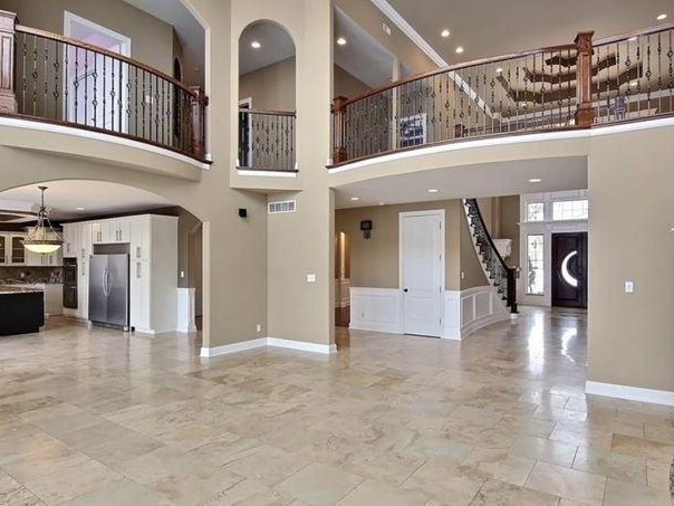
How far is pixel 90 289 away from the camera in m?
9.87

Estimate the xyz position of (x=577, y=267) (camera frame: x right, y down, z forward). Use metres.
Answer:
(7.35, 0.44, 12.60)

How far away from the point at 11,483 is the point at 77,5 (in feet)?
22.5

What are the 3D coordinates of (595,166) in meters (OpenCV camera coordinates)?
(2.87, -0.95, 4.57)

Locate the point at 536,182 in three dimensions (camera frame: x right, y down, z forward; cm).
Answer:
(293, -103, 608)

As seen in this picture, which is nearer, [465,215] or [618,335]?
[618,335]

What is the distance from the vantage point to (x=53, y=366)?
241 inches

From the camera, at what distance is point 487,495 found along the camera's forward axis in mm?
2646

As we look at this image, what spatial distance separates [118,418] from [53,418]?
63cm

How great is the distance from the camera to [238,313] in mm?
7038

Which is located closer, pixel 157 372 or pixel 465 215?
pixel 157 372

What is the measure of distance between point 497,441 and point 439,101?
26.9ft

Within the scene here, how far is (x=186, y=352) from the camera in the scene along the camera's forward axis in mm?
6944

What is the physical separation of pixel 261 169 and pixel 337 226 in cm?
306

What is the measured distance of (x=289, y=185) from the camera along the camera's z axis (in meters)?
6.97

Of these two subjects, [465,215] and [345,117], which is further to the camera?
[465,215]

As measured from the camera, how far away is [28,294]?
347 inches

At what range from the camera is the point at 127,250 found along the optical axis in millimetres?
9062

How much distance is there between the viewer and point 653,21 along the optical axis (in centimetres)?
759

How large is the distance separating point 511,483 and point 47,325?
10.6 meters

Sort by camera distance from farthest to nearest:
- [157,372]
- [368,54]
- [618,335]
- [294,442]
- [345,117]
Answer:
[368,54], [345,117], [157,372], [618,335], [294,442]

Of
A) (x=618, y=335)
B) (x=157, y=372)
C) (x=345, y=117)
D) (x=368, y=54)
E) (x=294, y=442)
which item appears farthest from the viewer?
(x=368, y=54)

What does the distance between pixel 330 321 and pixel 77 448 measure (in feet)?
13.0
